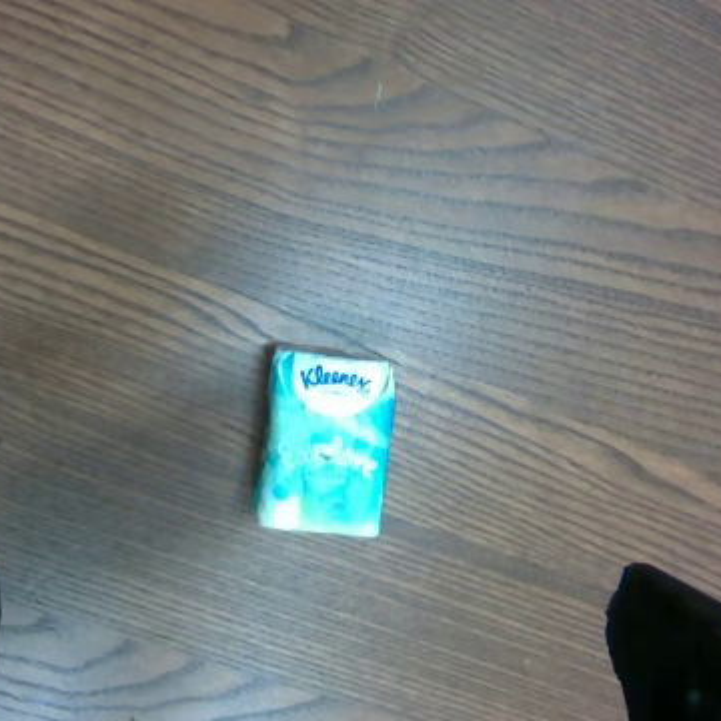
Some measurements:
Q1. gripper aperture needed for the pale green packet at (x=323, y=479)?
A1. Something like 5.0 cm.

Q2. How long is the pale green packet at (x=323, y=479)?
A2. It's about 7.2 cm long.

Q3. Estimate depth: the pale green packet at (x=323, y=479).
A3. The camera is 26.9 cm from the pale green packet at (x=323, y=479).

